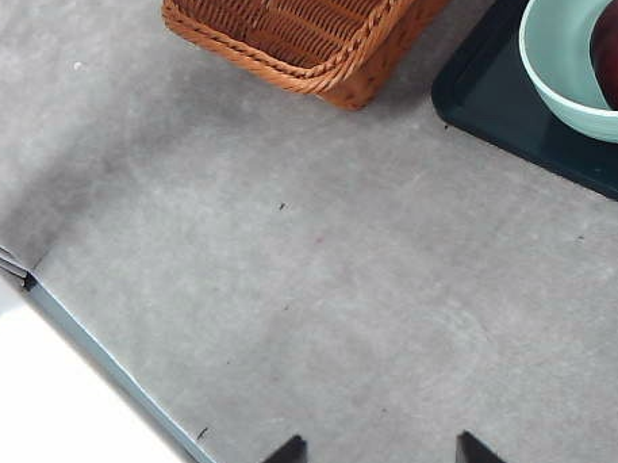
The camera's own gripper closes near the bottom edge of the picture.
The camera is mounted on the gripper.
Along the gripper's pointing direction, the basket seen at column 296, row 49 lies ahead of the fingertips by 15.4 inches.
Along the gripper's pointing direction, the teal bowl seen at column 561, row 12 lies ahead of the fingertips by 11.0 inches.
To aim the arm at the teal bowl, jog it 4.1 inches right and 4.0 inches up.
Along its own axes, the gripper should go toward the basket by 2.4 inches left and 3.4 inches up.
